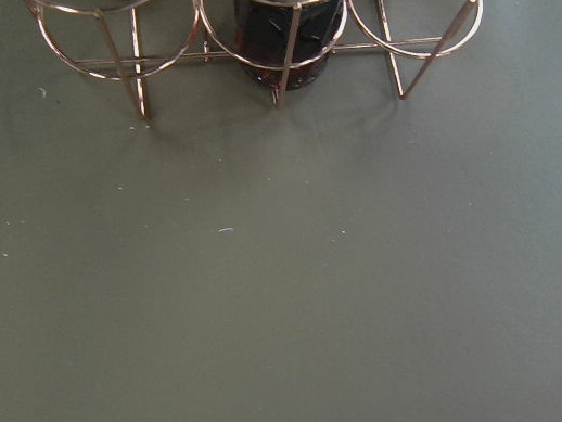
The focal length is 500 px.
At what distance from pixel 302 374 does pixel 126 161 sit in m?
0.177

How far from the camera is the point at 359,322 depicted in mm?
321

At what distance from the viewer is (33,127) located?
33.3cm

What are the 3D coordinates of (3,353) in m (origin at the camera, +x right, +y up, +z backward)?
(-0.161, -0.083, -0.298)

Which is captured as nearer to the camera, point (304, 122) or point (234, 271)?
point (234, 271)

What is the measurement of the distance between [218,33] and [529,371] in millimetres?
312

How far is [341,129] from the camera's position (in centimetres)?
35.2

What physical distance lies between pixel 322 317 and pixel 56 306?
162 mm

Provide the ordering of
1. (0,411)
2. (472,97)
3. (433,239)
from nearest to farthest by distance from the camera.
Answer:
(0,411) → (433,239) → (472,97)

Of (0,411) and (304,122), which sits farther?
(304,122)

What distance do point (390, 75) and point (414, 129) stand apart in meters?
0.044

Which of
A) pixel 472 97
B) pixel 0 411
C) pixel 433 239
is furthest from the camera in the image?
pixel 472 97

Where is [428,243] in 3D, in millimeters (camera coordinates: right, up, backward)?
(100, -22, -337)

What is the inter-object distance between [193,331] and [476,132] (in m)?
0.240

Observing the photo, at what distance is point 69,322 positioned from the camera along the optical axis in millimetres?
305

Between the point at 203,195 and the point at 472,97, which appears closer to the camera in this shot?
the point at 203,195

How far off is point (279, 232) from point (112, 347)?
12.3 cm

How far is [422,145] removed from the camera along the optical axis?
354mm

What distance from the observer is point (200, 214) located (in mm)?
329

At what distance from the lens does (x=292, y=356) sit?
0.313 metres

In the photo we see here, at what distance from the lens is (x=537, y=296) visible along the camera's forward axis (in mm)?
334

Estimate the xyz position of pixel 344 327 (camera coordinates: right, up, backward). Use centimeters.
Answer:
(4.1, -7.4, -32.0)

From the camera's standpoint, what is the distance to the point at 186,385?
303 millimetres
